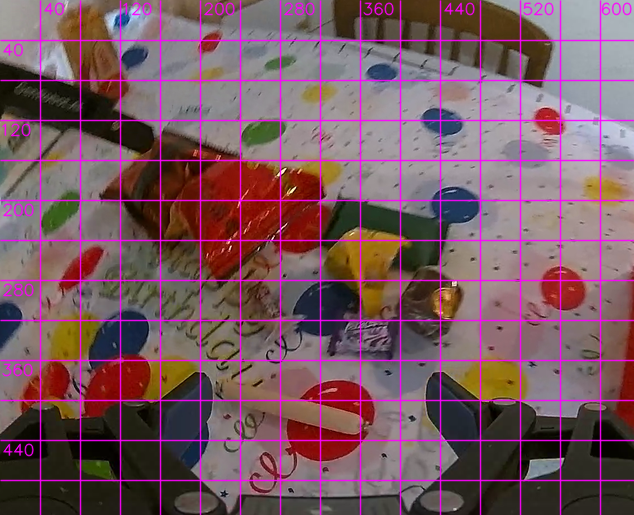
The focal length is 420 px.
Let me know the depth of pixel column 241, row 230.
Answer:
249 millimeters
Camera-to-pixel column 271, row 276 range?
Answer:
279 millimeters
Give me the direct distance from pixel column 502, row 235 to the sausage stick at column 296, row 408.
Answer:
193 millimeters
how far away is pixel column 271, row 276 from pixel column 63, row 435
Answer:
214 millimeters
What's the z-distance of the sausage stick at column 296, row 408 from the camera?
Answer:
212 millimeters
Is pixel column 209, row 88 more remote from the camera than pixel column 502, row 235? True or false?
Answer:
true
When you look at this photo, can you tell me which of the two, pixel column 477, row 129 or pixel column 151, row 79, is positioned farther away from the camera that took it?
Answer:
pixel column 151, row 79
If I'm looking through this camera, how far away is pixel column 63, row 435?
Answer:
67 millimeters
